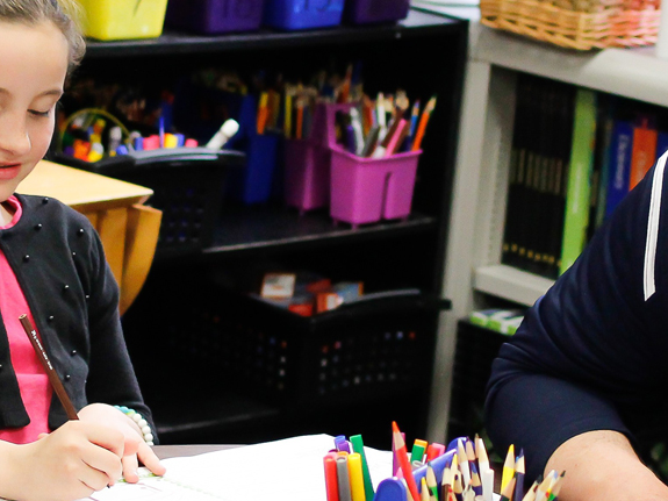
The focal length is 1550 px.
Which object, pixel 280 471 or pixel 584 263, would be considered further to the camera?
pixel 584 263

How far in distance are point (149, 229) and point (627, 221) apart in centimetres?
95

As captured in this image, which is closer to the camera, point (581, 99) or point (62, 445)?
point (62, 445)

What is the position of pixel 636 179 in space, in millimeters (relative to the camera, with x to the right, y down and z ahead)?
(570, -133, 2933)

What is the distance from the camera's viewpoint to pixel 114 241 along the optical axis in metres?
2.35

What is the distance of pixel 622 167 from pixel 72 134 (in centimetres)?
105

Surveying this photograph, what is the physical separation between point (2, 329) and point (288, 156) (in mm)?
1618

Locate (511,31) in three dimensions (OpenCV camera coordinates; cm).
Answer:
(34, -41, 296)

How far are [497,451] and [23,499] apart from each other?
0.58 metres

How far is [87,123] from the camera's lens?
2695mm

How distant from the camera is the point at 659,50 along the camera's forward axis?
9.22 ft

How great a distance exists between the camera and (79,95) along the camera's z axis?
2.77m

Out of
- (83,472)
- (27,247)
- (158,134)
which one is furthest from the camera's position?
(158,134)

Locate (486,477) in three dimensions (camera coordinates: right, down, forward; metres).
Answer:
(0.10, 0.15, 1.02)

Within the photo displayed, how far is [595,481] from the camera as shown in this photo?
4.41ft

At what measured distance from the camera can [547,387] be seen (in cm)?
156

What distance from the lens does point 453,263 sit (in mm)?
3199

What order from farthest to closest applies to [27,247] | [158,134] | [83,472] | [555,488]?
[158,134] > [27,247] > [83,472] > [555,488]

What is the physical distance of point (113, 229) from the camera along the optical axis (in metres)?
2.34

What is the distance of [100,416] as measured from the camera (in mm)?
1395

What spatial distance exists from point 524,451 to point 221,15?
1.47 metres

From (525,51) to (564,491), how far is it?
1716 millimetres

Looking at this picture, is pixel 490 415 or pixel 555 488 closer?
pixel 555 488
